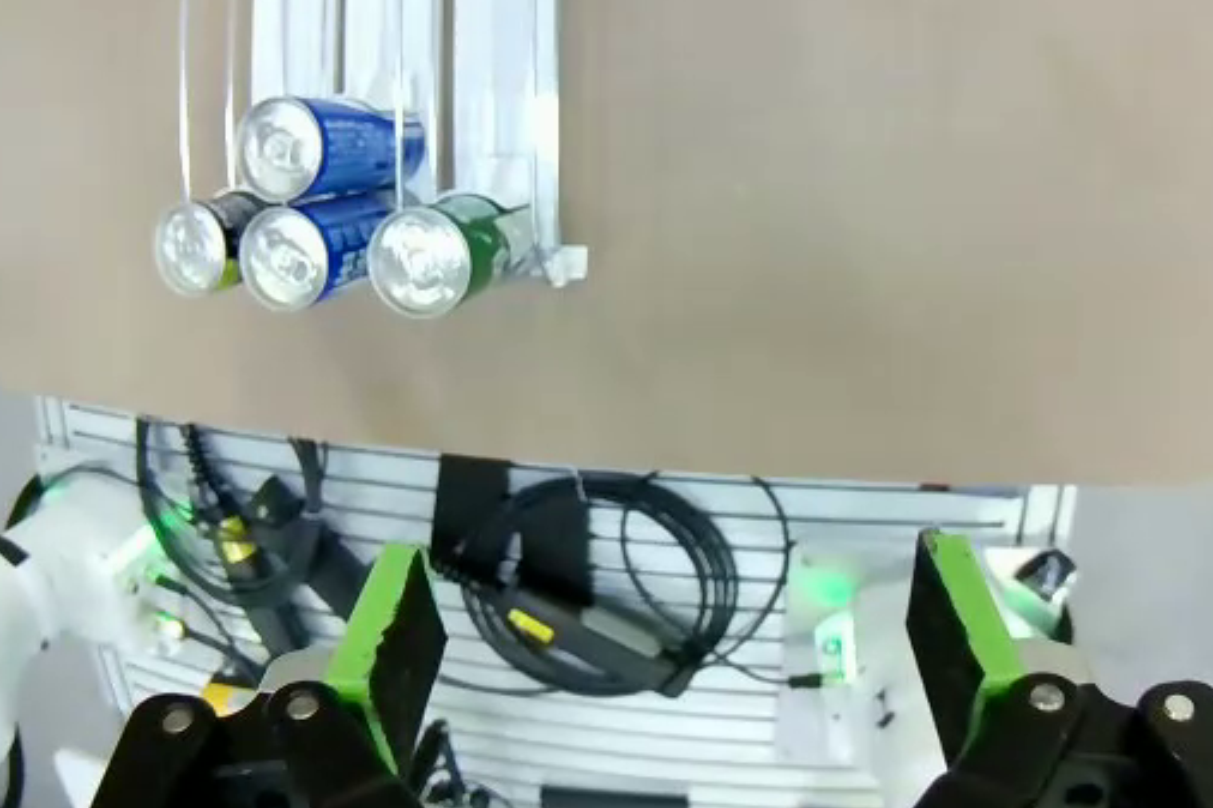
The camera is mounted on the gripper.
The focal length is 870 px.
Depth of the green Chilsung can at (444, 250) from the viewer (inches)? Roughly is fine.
15 in

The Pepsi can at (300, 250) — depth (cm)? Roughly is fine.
39 cm

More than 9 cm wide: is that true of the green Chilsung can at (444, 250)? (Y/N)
N

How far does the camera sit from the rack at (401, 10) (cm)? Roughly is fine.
51 cm

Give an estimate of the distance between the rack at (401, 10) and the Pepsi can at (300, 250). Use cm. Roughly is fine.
19 cm

